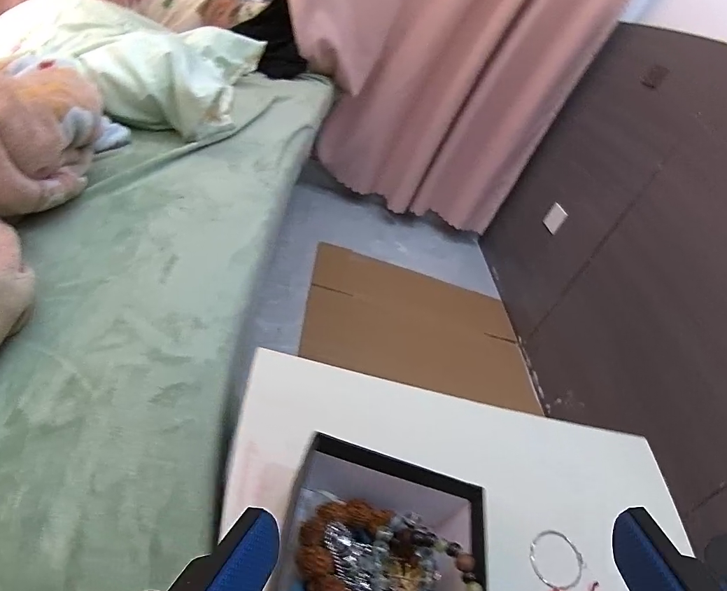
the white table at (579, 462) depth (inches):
13.2
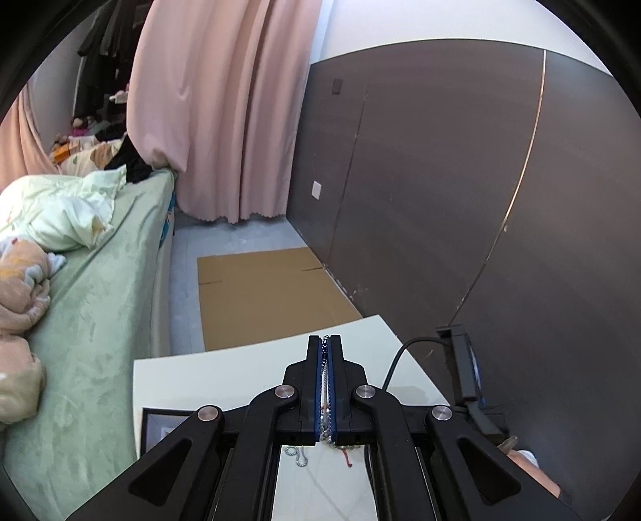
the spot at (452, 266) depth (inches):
25.1
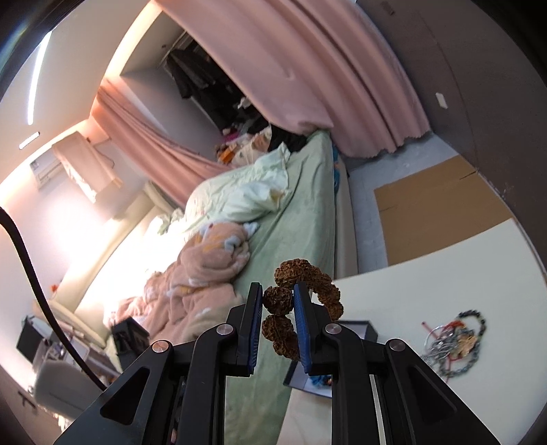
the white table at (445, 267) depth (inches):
9.7
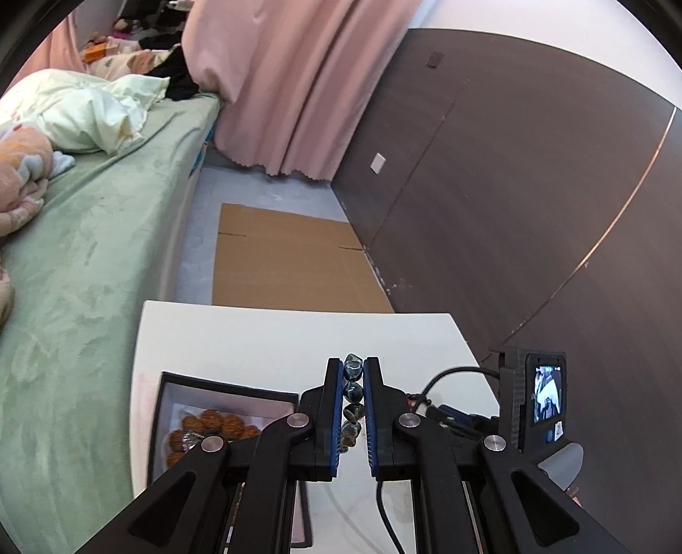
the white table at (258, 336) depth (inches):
10.6
